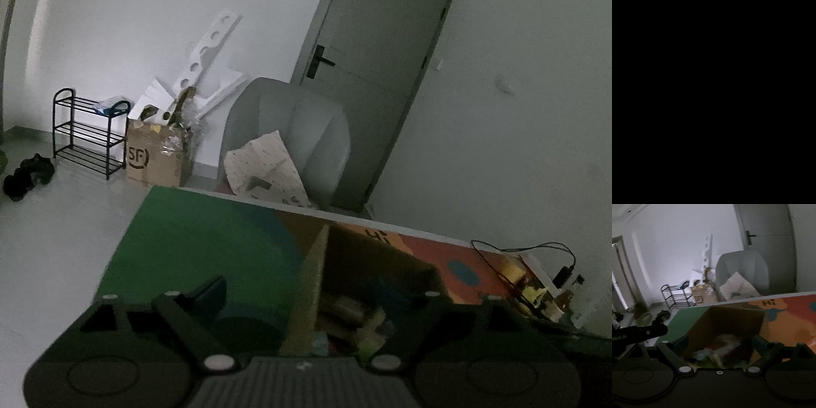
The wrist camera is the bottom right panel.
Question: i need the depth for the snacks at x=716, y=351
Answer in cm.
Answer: 23.5 centimeters.

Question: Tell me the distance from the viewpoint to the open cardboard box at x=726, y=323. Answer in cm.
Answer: 32.6 centimeters.

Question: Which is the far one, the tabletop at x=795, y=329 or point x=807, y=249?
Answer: Point x=807, y=249.

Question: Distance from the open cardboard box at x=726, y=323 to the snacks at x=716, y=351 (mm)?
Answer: 106 millimeters.

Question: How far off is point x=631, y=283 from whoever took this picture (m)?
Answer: 2.203 meters.

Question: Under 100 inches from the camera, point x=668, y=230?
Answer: Yes.

